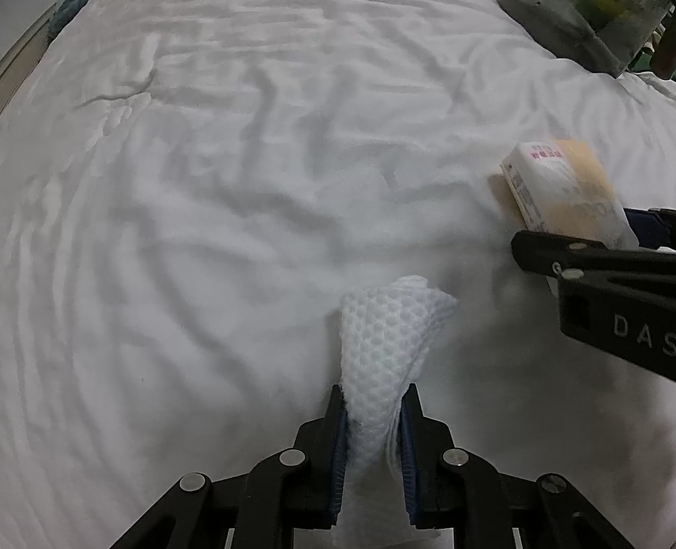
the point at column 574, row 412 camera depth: 4 in
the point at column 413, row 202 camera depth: 6 in
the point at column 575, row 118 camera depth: 7 in
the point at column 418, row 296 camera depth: 4 in
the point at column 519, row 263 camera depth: 5 in
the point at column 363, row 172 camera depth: 6 in
